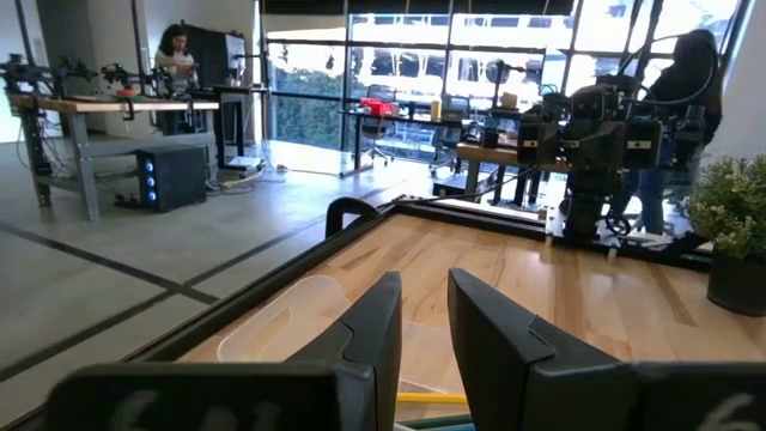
Query: Quick check: fingertips to the yellow pencil, along the approach axis, how far? Report lengths in m.
Result: 0.159 m.
Query: The gripper must shift which way to line up with the yellow pencil, left or right?
Result: Right.
